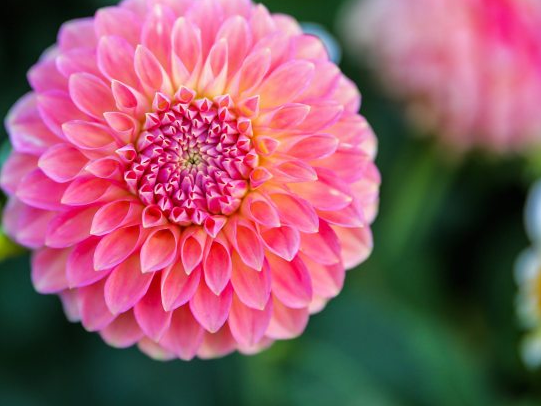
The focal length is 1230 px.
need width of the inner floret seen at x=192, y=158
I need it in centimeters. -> I'd put it at 3.5 cm.
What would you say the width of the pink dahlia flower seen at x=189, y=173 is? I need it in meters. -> Probably around 0.098 m.
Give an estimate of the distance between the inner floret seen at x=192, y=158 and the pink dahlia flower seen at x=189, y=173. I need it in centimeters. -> Somewhere around 0.4 cm.
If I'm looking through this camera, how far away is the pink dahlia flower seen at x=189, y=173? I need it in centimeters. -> Somewhere near 32.6 cm.
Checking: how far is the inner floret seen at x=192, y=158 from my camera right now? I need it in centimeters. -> The depth is 32.8 cm.
